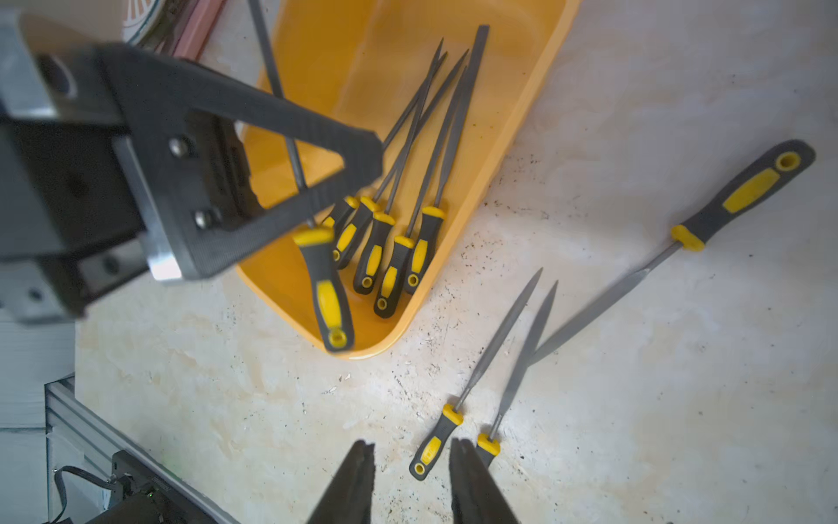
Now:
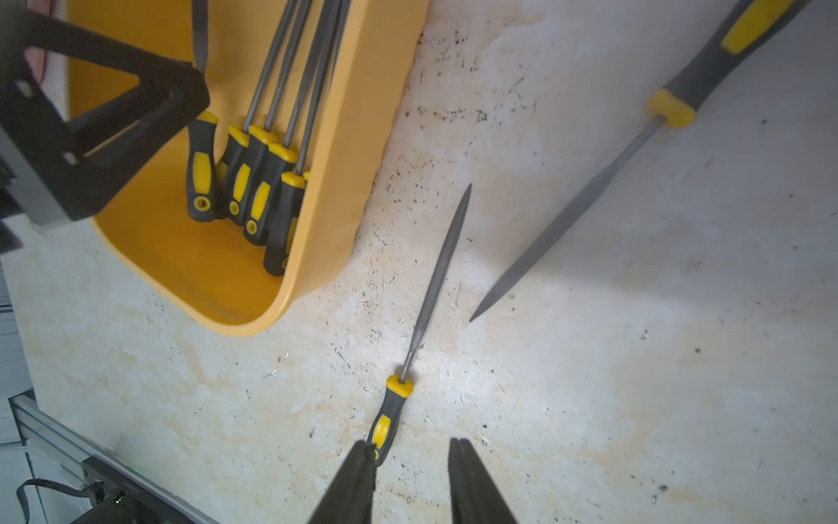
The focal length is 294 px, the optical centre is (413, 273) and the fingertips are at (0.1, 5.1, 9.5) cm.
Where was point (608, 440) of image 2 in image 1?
[627, 479]
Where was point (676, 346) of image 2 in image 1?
[684, 407]
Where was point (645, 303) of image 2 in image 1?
[661, 371]
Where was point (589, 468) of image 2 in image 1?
[609, 502]
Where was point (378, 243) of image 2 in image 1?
[448, 295]
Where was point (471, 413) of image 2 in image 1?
[511, 445]
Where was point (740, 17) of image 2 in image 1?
[735, 191]
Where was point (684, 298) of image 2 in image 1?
[692, 372]
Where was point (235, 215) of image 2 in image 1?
[332, 258]
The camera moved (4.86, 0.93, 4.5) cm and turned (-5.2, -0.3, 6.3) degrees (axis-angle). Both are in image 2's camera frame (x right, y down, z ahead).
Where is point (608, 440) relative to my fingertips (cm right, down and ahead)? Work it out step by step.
In image 1: (627, 479)
Lens distortion: small
Corrected for the turn = (627, 479) rotated by (5.2, 0.3, -6.3) degrees = (637, 419)
Disparity in x = 637 - 608 = 29 px
Pixels from centre = 637 - 413 = 224 px
Depth = (focal length * move right - pixels from centre * move ahead) / disparity = (294 * 4.86 - 224 * 4.5) / 29 = (1428.84 - 1008) / 29 = 420.84 / 29 = 14.5 cm
Right of the camera ~ 9.7 cm
Down from the camera ~ 7.7 cm
From the fingertips = (right, down, depth) - fingertips = (9.7, 7.7, 14.5) - (0.1, 5.1, 9.5) = (9.6, 2.6, 5.0) cm
Between the fingers? no
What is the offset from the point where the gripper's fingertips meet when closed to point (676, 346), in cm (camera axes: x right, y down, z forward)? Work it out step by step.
In image 1: (684, 407)
Lens distortion: small
Corrected for the turn = (684, 407) rotated by (5.2, 0.3, -6.3) degrees = (690, 347)
Disparity in x = 690 - 676 = 14 px
Pixels from centre = 690 - 413 = 277 px
Depth = (focal length * move right - pixels from centre * move ahead) / disparity = (294 * 4.86 - 277 * 4.5) / 14 = (1428.84 - 1246.5) / 14 = 182.34 / 14 = 13.0 cm
Right of the camera ~ 11.7 cm
Down from the camera ~ 3.0 cm
From the fingertips = (right, down, depth) - fingertips = (11.7, 3.0, 13.0) - (0.1, 5.1, 9.5) = (11.6, -2.1, 3.5) cm
Between the fingers? no
